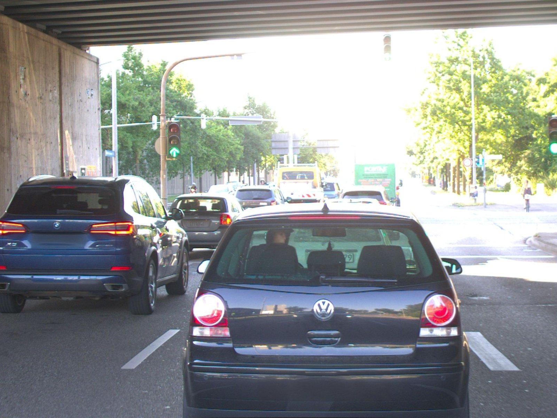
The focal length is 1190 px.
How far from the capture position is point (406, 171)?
168 ft

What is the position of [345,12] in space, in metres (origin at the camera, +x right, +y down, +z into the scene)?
(1.43, -4.19, 25.54)

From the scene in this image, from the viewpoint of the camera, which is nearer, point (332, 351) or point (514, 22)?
point (332, 351)

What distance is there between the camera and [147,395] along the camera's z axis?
9.08 meters

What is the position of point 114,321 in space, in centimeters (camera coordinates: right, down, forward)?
(-197, 135, 1440)

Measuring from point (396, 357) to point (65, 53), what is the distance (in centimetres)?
2115

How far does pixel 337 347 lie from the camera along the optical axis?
600cm

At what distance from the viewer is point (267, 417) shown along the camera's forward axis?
6038mm

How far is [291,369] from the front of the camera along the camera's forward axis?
6.08 meters

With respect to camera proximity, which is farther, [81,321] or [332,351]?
[81,321]

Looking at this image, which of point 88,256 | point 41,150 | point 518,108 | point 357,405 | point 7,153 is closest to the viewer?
point 357,405

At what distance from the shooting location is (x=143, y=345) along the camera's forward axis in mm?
12072

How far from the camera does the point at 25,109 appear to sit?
23210 millimetres

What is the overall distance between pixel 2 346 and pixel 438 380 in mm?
7057

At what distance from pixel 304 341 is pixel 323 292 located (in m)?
0.26

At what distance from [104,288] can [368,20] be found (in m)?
14.1

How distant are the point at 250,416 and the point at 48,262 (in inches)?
324

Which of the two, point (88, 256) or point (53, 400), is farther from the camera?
point (88, 256)

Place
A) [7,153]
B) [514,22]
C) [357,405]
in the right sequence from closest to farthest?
[357,405]
[7,153]
[514,22]

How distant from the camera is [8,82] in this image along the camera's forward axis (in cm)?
2249

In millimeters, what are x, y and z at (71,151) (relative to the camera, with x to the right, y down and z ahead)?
(-4615, -1267, 26677)

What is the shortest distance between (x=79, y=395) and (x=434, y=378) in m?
3.80

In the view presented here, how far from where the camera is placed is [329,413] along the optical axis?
19.7 ft
